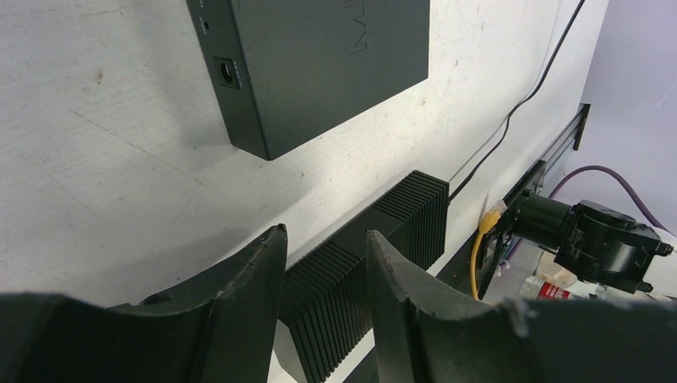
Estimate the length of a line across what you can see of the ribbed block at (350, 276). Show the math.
Real span: about 14.4 cm
Edge pixels: (277, 355), (441, 180)
Span in pixels = sqrt((441 - 277)^2 + (355 - 180)^2) = 240 px
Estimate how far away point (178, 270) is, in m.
0.135
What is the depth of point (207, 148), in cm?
12.8
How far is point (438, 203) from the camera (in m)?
0.225
